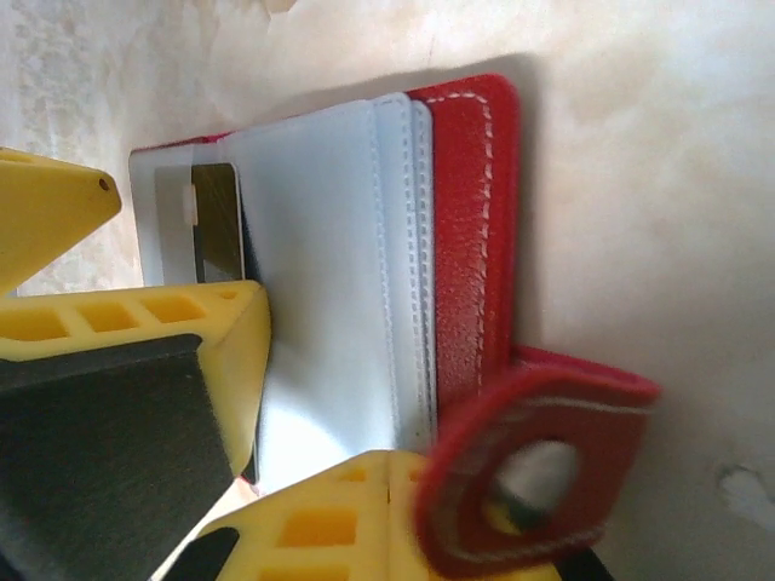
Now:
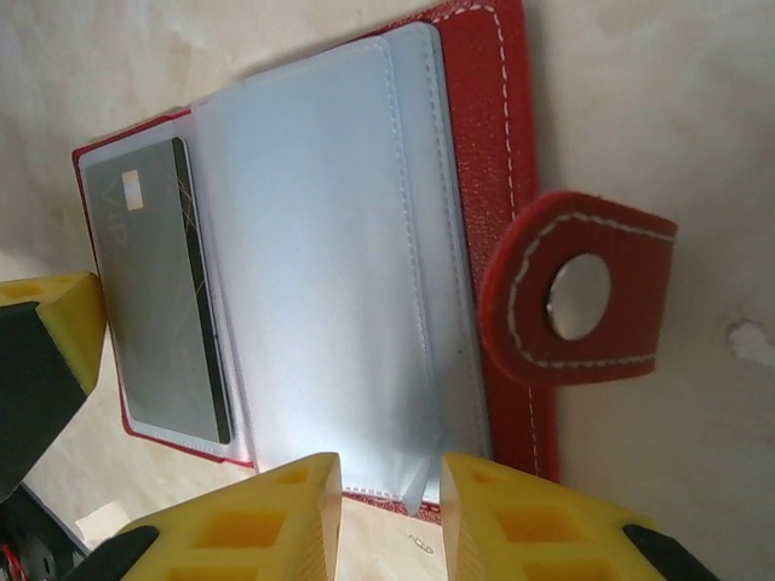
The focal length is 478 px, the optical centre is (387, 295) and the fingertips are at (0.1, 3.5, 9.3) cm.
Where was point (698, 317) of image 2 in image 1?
[686, 454]
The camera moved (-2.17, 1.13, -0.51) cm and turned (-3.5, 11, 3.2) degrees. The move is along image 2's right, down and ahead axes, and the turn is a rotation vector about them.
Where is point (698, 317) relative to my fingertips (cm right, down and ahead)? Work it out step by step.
Match in image 1: (686, 454)
Lens distortion: small
With the camera's turn undone = (686, 454) rotated by (3.5, -11, -3.2) degrees = (574, 397)
Parallax in x = 574 - 698 = -124 px
Pixels from centre = 574 - 387 = 187 px
Depth = (focal length * move right - pixels from centre * move ahead) / parallax = (478 * (-2.17) - 187 * (-0.51)) / (-124) = (-1037.26 - (-95.37)) / (-124) = -941.89 / (-124) = 7.6 cm
Right of the camera = (x - centre x) * depth / focal length = (698 - 387) * 7.6 / 478 = 4.9 cm
Down from the camera = (y - centre y) * depth / focal length = (317 - 295) * 7.6 / 478 = 0.3 cm
Offset = (right, down, depth) - fingertips = (4.9, 0.3, 7.6) - (0.1, 3.5, 9.3) = (4.8, -3.2, -1.7) cm
Between the fingers? no
